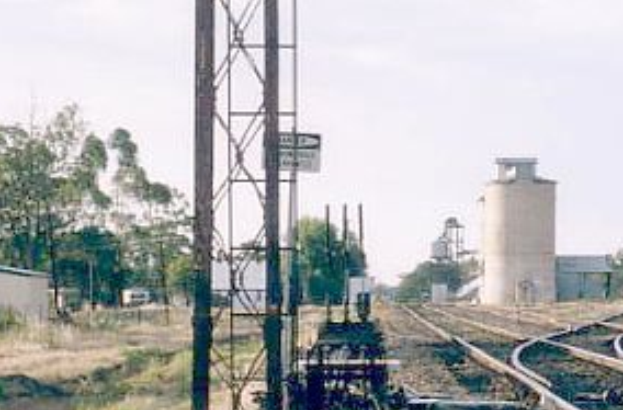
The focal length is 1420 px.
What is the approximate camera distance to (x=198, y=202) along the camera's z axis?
644 centimetres

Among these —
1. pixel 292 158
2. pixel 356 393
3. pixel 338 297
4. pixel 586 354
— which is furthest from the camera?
pixel 338 297

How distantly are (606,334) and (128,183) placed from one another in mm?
39257

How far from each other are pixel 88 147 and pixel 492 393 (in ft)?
163

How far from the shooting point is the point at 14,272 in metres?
49.1

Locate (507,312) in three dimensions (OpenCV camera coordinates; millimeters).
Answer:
(8601, 4714, 61530)

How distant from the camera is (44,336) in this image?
138ft

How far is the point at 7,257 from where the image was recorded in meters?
69.3

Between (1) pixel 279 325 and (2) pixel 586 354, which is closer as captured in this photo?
(1) pixel 279 325

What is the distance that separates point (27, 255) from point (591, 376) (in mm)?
48570

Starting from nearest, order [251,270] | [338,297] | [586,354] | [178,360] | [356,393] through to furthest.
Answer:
[251,270]
[356,393]
[586,354]
[178,360]
[338,297]

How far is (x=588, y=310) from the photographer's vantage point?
200 feet

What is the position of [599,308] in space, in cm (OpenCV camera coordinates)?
(1335, 477, 6467)

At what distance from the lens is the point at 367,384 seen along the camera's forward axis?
593 inches

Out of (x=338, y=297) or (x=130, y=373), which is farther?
(x=338, y=297)

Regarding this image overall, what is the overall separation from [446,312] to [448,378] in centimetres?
4081

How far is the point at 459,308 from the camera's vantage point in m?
70.4

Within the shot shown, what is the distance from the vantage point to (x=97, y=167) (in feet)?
215

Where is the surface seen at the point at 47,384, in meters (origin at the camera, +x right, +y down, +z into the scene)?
(-5.20, 3.57, 28.42)

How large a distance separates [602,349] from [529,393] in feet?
32.1

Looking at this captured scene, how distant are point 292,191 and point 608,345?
51.5 feet

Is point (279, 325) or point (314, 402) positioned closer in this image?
point (279, 325)

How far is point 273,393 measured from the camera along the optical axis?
22.8ft
